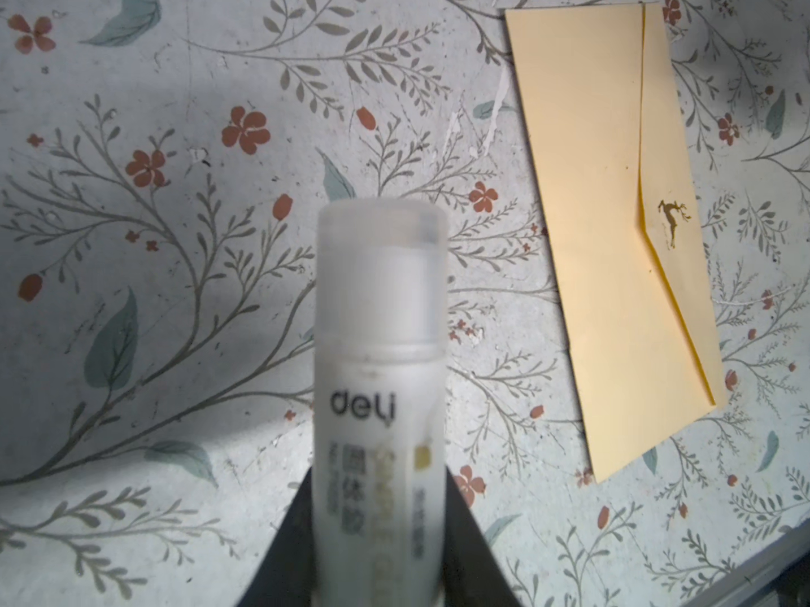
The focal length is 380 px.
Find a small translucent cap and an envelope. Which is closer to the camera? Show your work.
Small translucent cap: at (380, 264), depth: about 6.2 cm
Envelope: at (591, 55), depth: about 19.5 cm
Comparison: 6.2 < 19.5
Closer: small translucent cap
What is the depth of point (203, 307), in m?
0.138
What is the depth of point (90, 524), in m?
0.127
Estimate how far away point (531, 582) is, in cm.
18.4
